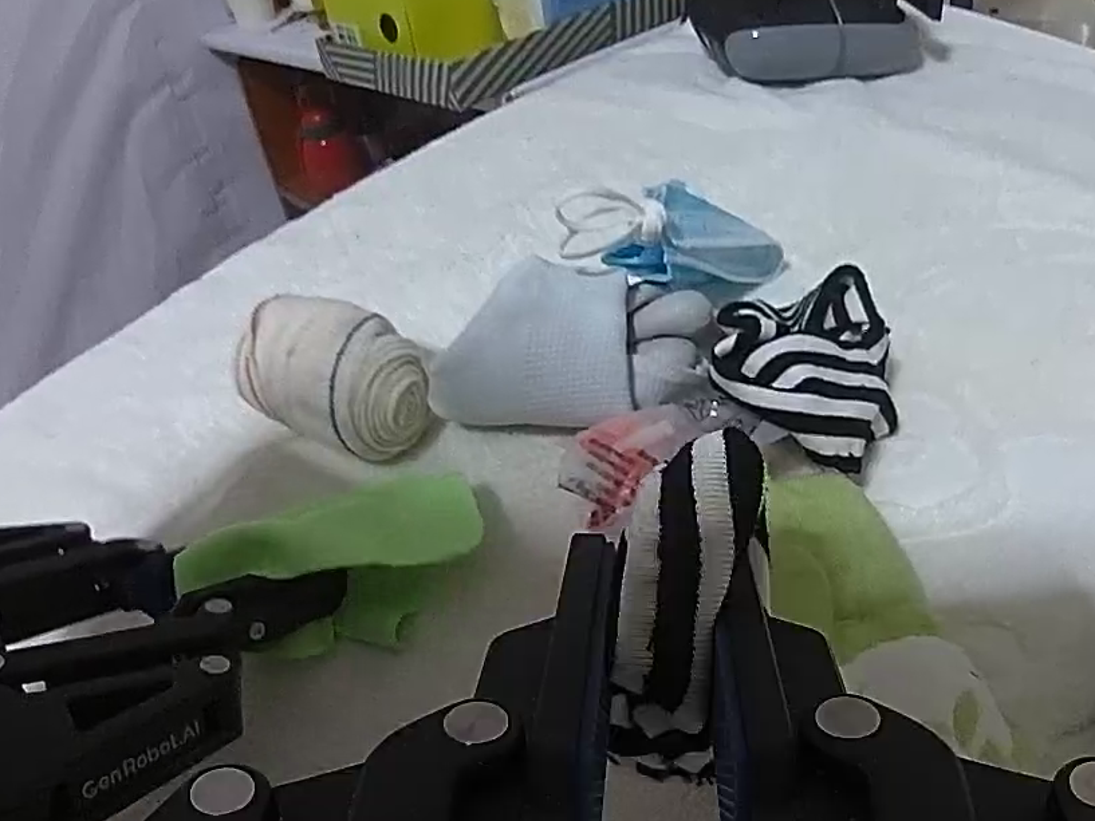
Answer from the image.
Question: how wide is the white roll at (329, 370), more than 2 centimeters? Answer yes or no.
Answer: Yes.

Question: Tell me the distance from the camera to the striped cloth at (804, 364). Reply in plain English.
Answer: 21.9 centimeters, roughly.

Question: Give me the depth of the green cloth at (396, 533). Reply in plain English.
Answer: That's 21.0 centimeters.

